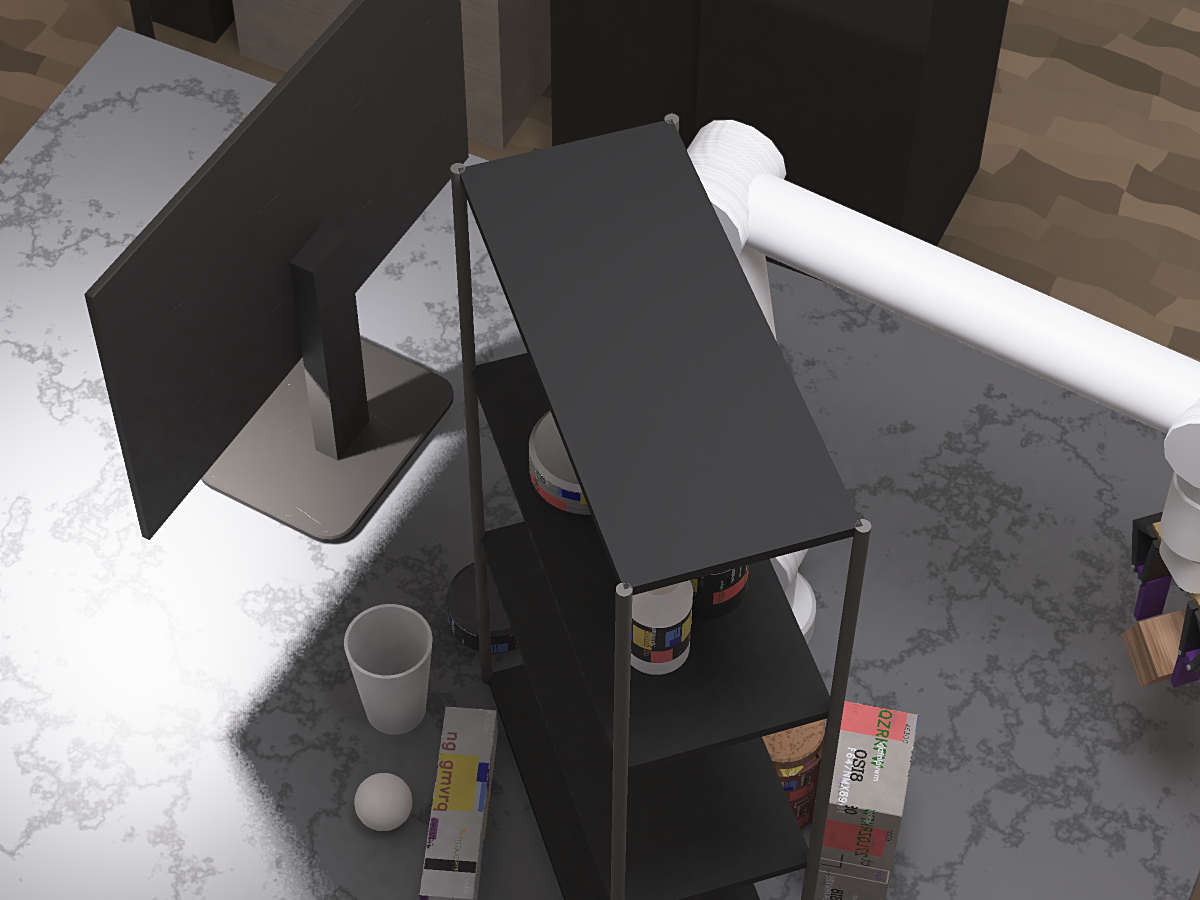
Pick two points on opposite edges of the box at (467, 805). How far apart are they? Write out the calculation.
Real size ~ 4.7 cm
Endpoints: (433, 801), (487, 808)
Size in pixels = sqrt((487 - 433)**2 + (808 - 801)**2) = 54 px
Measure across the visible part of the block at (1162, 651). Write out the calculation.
Real size ~ 5.0 cm
Endpoints: (1152, 618), (1170, 678)
Size in pixels = sqrt((1170 - 1152)**2 + (678 - 618)**2) = 63 px
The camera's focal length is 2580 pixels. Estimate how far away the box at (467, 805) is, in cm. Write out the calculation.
Distance from the camera = focal length * real size / size in pixels = 2580 * 4.7 / 54 = 224.6 cm
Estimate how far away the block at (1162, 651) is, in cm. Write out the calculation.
Distance from the camera = focal length * real size / size in pixels = 2580 * 5.0 / 63 = 204.8 cm
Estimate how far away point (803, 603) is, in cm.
231.8
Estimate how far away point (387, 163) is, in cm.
233.3
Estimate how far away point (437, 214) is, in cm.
264.5
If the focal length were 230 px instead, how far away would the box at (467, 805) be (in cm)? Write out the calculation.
Distance from the camera = focal length * real size / size in pixels = 230 * 4.7 / 54 = 20.0 cm
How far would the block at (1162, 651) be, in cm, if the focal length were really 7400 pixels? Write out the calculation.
Distance from the camera = focal length * real size / size in pixels = 7400 * 5.0 / 63 = 587.3 cm
